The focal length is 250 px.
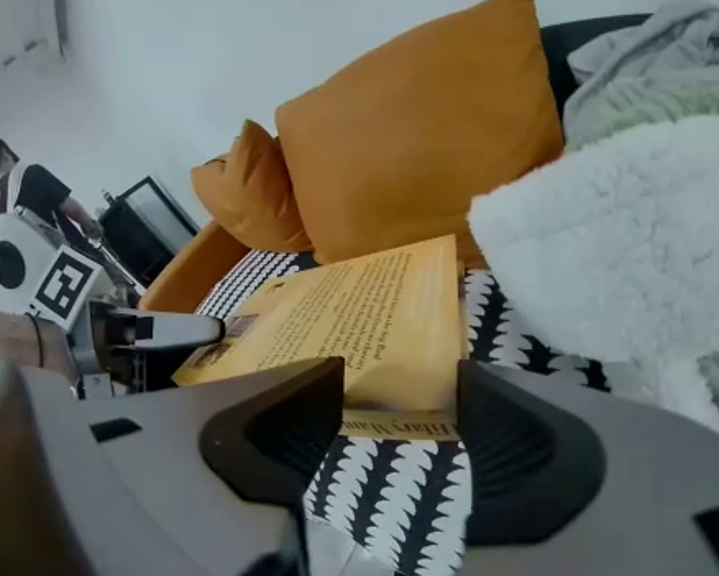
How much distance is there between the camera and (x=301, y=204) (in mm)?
506

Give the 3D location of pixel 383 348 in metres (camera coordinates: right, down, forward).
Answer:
(0.011, 0.029, 0.119)

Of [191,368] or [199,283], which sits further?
[199,283]

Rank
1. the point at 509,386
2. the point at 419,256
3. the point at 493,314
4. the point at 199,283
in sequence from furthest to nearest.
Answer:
1. the point at 199,283
2. the point at 493,314
3. the point at 419,256
4. the point at 509,386

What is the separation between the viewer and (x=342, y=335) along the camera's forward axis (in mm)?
134

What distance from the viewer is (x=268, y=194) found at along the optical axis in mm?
530

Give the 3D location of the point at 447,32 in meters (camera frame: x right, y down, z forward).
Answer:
(0.096, -0.314, 0.195)

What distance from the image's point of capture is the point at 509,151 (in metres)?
0.227

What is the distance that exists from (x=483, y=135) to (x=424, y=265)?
0.709ft

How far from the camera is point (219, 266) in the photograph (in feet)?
2.985

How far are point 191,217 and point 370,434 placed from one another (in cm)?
248.5

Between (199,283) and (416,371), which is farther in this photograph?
(199,283)

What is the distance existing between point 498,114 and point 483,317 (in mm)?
261

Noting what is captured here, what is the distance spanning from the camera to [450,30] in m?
0.192

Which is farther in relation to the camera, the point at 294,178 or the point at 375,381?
the point at 294,178

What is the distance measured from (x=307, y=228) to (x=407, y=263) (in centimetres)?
42.6

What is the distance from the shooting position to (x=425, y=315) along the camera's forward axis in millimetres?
120

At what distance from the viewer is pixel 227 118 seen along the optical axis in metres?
0.773

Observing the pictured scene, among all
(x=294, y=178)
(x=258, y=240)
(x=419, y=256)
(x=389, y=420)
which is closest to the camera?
(x=389, y=420)

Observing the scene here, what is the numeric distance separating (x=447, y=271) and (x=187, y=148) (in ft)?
5.086

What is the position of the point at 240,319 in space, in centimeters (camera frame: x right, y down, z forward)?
(-9.7, 2.7, 20.2)

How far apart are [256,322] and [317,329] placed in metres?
0.059

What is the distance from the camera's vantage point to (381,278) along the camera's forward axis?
151 millimetres
